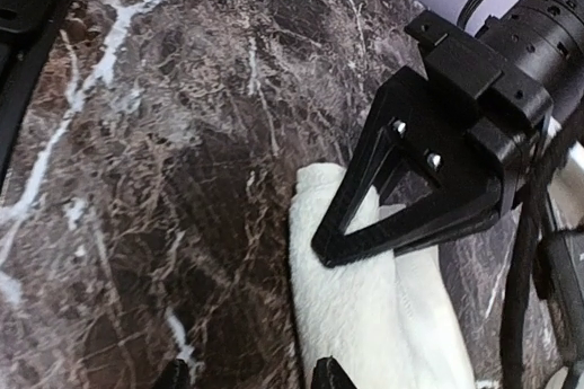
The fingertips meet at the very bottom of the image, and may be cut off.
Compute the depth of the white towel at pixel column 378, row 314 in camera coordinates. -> Around 14.1 cm
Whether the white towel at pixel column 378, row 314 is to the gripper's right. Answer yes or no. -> Yes
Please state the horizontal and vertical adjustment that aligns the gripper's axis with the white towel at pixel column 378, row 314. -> 5.0 cm to the right; 2.1 cm down
